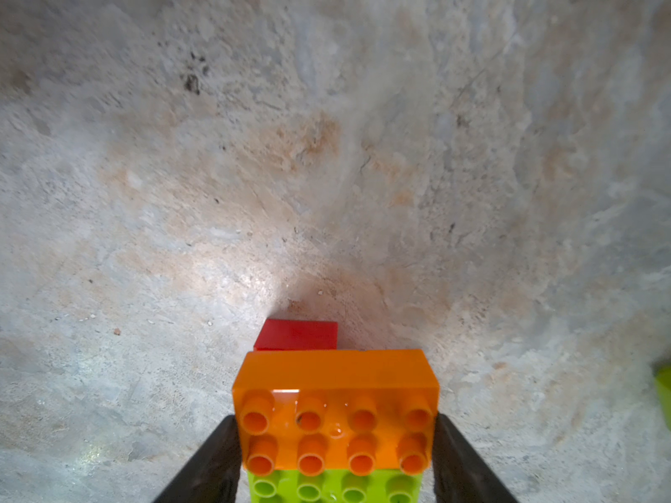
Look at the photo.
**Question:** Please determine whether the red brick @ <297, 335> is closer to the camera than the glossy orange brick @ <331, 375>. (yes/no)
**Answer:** no

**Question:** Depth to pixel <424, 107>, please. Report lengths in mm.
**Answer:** approximately 99 millimetres

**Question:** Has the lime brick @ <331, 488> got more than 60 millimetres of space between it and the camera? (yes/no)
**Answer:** yes

